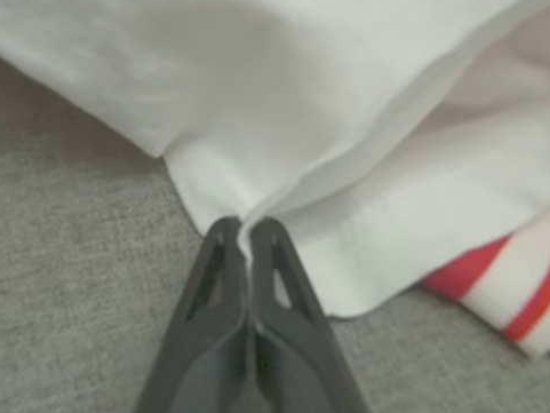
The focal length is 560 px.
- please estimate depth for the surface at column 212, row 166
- 0.111 meters
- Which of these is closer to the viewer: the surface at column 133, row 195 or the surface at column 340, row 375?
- the surface at column 340, row 375
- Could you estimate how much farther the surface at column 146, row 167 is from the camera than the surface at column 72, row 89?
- 0.023 meters
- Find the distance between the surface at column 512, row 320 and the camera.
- 0.103 meters
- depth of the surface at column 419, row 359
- 0.101 meters
